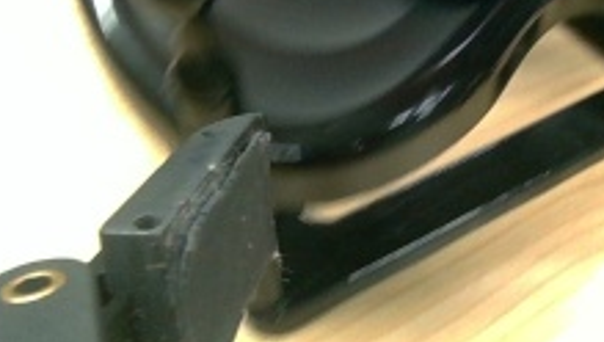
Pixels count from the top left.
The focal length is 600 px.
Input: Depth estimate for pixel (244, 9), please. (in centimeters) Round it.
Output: Pixel (244, 9) sits about 18 cm away.
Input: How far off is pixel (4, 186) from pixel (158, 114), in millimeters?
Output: About 158 mm, straight-line.
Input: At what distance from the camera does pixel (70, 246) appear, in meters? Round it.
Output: Maybe 0.27 m.
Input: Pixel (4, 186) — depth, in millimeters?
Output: Roughly 290 mm from the viewpoint.
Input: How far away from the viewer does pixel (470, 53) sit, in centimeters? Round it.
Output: I'd say 16 cm.
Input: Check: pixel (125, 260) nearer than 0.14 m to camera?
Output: yes
